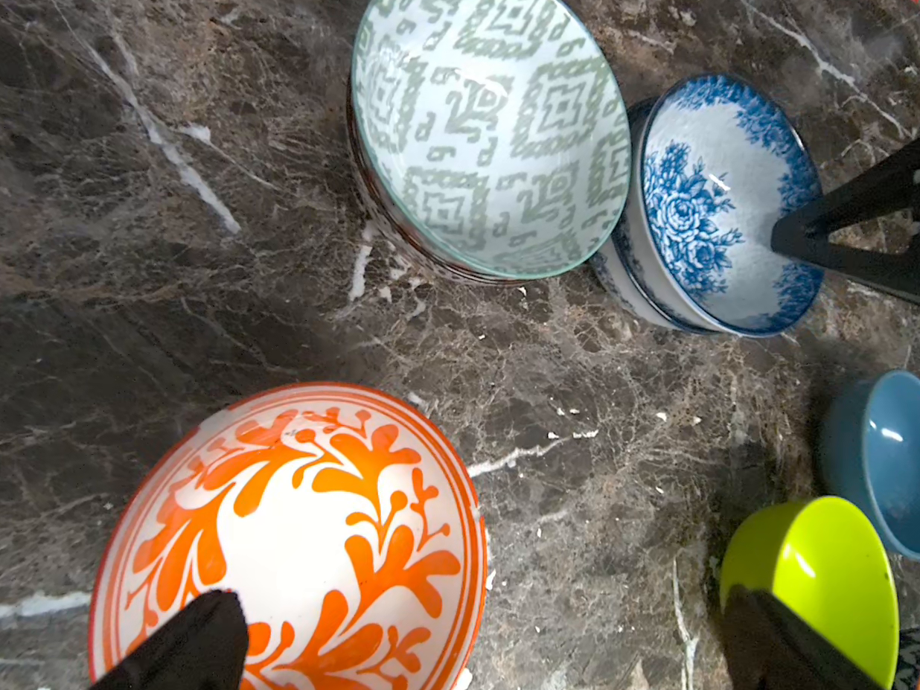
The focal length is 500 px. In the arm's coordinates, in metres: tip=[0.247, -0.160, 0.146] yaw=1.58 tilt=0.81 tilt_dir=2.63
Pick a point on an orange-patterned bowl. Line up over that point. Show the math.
Orange-patterned bowl: at (310, 502)
Where the gripper would land: (345, 527)
Error right in the picture ≈ -0.014 m
Error up in the picture ≈ 0.009 m
Picture right, in the arm's axes = (cos(yaw), sin(yaw)) = (cos(1.58), sin(1.58)) = (-0.009, 1.000)
Picture up, in the arm's axes = (-sin(yaw), cos(yaw)) = (-1.000, -0.009)
Move = error right × picture right + error up × picture up = -0.014 × (-0.009, 1.000) + 0.009 × (-1.000, -0.009) = (-0.009, -0.014) m
Goal = tip + move = (0.247, -0.160) + (-0.009, -0.014) = (0.238, -0.174) m
Length of the move = √((-0.009)² + (-0.014)²) = 0.017 m
Already lined up (within 0.02 m)? 0.017 < 0.02, so yes
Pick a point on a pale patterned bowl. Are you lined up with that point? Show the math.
Pale patterned bowl: at (493, 127)
Where the gripper would land: (345, 527)
Error right in the picture ≈ 0.055 m
Error up in the picture ≈ 0.167 m
Picture right, in the arm's axes = (cos(yaw), sin(yaw)) = (cos(1.58), sin(1.58)) = (-0.009, 1.000)
Picture up, in the arm's axes = (-sin(yaw), cos(yaw)) = (-1.000, -0.009)
Move = error right × picture right + error up × picture up = 0.055 × (-0.009, 1.000) + 0.167 × (-1.000, -0.009) = (-0.167, 0.053) m
Goal = tip + move = (0.247, -0.160) + (-0.167, 0.053) = (0.080, -0.107) m
Length of the move = √((-0.167)² + 0.053²) = 0.175 m
Lined up (within 0.02 m)? 0.175 ≥ 0.02, so no
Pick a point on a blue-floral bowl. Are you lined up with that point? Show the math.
Blue-floral bowl: at (726, 173)
Where the gripper would land: (345, 527)
Error right in the picture ≈ 0.185 m
Error up in the picture ≈ 0.163 m
Picture right, in the arm's axes = (cos(yaw), sin(yaw)) = (cos(1.58), sin(1.58)) = (-0.009, 1.000)
Picture up, in the arm's axes = (-sin(yaw), cos(yaw)) = (-1.000, -0.009)
Move = error right × picture right + error up × picture up = 0.185 × (-0.009, 1.000) + 0.163 × (-1.000, -0.009) = (-0.165, 0.184) m
Goal = tip + move = (0.247, -0.160) + (-0.165, 0.184) = (0.082, 0.024) m
Length of the move = √((-0.165)² + 0.184²) = 0.247 m
Lined up (within 0.02 m)? 0.247 ≥ 0.02, so no
